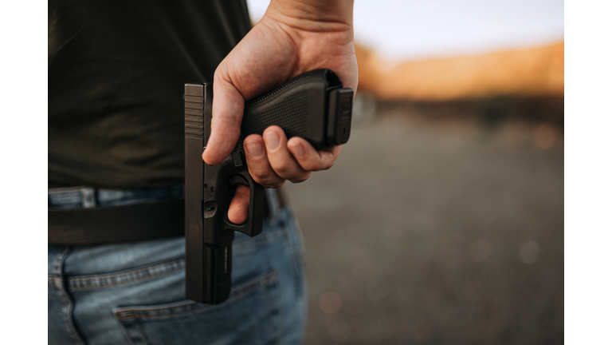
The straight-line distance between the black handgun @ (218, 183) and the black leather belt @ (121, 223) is 89 mm.
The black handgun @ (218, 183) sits 371 mm from the camera.
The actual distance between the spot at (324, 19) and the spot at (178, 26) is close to 131 mm.
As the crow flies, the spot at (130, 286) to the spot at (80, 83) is 178 mm.
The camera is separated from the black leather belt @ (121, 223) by 344 mm.
